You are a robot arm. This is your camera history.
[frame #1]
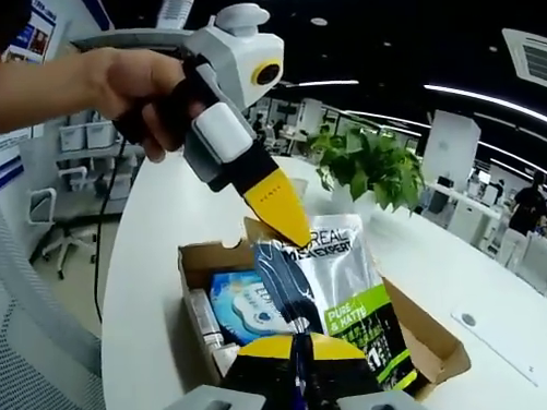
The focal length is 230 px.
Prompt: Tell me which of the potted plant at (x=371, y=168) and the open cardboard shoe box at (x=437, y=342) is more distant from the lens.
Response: The potted plant.

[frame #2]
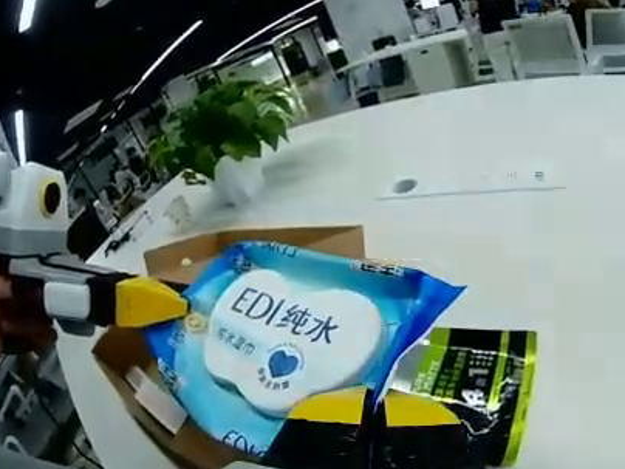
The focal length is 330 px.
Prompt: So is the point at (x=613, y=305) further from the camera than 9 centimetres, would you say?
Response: Yes.

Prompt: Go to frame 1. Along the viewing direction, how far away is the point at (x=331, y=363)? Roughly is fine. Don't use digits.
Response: Seven centimetres.

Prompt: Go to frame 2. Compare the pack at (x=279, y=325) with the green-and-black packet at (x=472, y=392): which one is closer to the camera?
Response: The pack.

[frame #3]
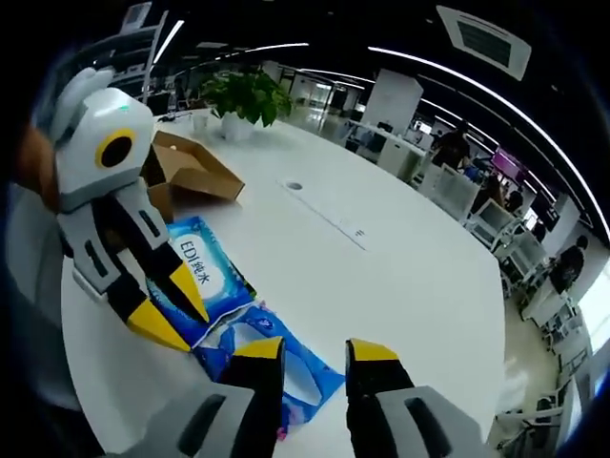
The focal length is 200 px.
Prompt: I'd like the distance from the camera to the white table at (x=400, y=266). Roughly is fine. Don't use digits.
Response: Thirty-nine centimetres.

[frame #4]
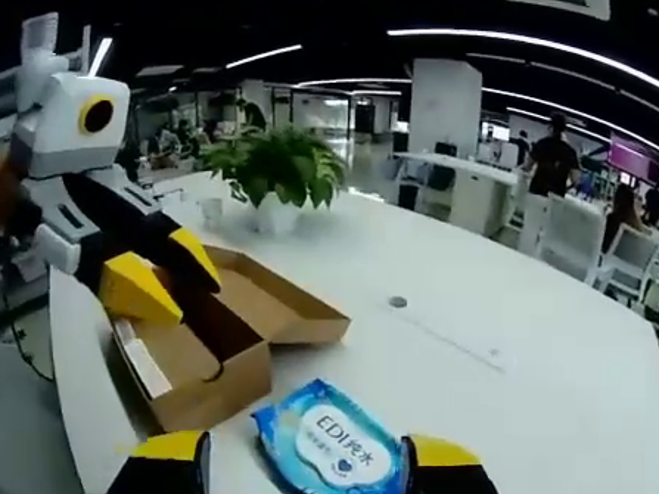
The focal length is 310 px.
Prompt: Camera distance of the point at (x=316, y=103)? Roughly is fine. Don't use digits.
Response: Six hundred sixteen centimetres.

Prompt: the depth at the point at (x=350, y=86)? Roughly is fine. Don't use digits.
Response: Five hundred ninety-seven centimetres.

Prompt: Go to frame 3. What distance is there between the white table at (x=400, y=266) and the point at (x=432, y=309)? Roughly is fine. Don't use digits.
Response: Eleven centimetres.

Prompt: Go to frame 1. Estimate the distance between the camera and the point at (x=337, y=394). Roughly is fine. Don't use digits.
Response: Five centimetres.

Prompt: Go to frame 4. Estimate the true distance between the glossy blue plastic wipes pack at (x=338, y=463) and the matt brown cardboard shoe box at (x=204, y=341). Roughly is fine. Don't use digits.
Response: Twenty-nine centimetres.

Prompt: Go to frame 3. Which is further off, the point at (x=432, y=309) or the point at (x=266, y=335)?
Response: The point at (x=432, y=309).

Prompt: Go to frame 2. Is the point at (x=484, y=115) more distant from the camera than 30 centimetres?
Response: Yes.

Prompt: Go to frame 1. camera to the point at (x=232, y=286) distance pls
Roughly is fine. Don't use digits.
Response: Thirty-one centimetres.

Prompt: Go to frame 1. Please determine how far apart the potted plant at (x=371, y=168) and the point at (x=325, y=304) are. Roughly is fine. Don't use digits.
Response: Fifty-one centimetres.

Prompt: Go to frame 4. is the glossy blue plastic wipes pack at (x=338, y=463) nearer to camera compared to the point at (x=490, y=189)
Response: Yes.

